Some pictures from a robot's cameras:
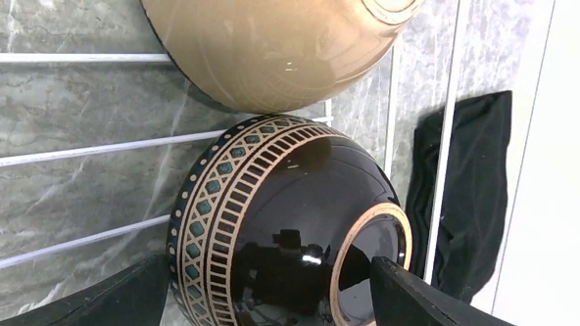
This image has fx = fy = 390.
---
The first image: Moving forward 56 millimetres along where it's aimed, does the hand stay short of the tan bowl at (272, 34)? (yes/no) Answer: no
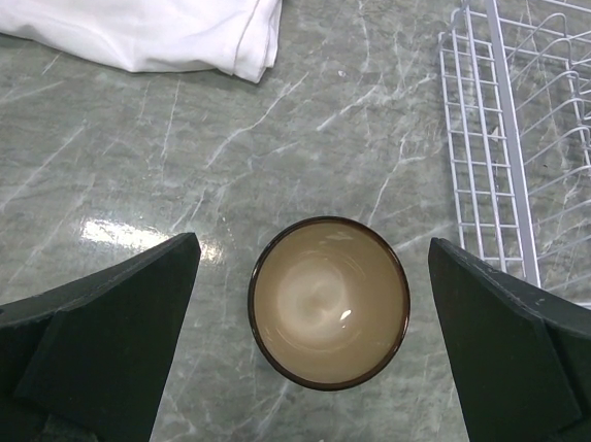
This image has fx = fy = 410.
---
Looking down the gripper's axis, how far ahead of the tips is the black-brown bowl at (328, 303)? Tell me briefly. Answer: 58 millimetres more.
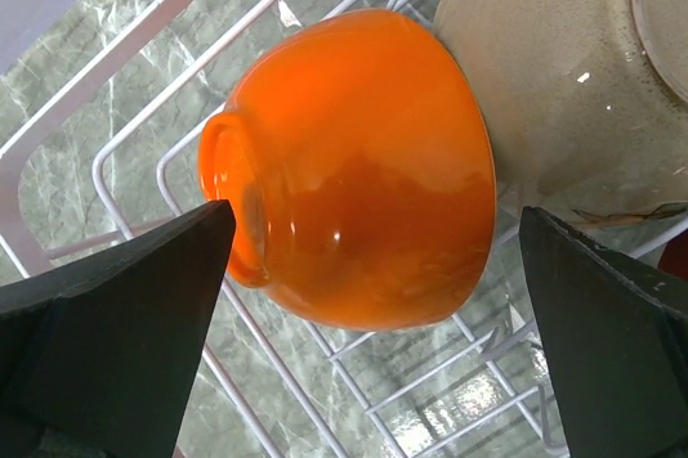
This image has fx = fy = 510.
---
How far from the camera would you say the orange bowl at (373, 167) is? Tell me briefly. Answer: I'd say 137 millimetres.
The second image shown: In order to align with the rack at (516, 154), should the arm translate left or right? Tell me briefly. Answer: Right, that's it.
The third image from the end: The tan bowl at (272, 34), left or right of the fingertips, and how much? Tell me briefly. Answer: Around 3 millimetres to the right.
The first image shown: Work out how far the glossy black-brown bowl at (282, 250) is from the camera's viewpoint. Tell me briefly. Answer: The depth is 127 millimetres.
